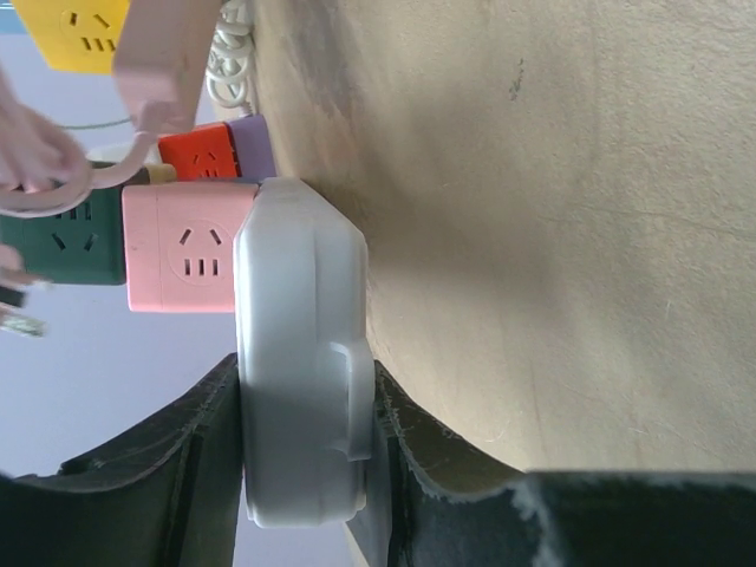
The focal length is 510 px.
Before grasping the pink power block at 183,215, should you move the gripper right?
no
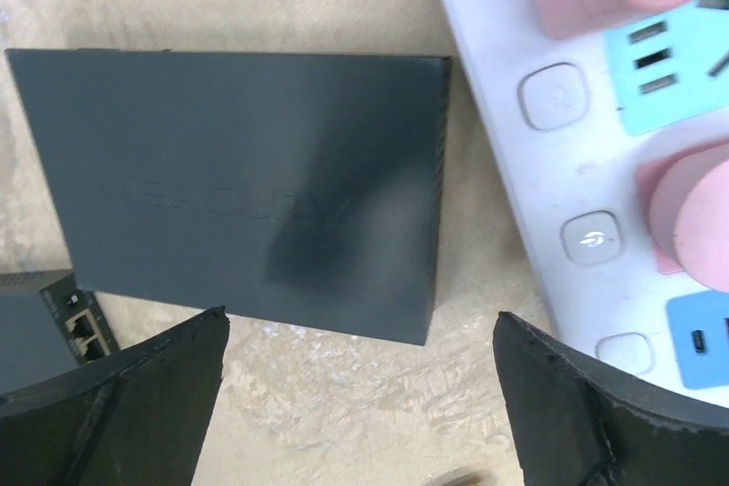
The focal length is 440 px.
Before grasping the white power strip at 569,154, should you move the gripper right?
yes
